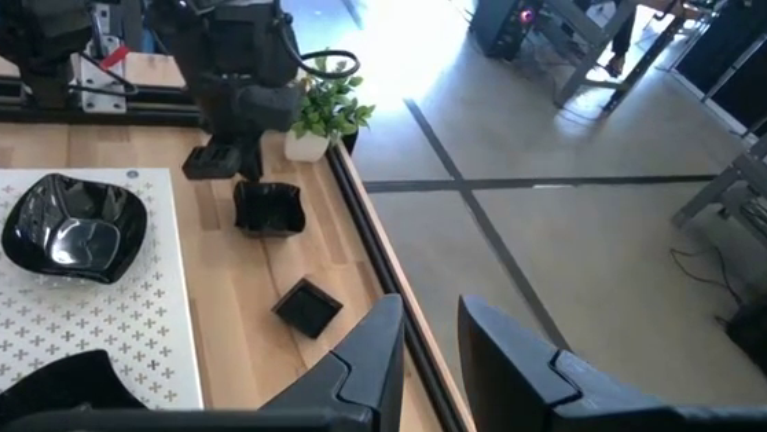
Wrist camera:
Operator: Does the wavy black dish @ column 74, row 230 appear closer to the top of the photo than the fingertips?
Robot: yes
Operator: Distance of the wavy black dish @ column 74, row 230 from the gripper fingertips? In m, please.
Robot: approx. 0.334 metres
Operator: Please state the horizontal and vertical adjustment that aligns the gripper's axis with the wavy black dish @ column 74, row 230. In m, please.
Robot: left by 0.251 metres; down by 0.052 metres
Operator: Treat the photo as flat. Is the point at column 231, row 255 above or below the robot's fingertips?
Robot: above
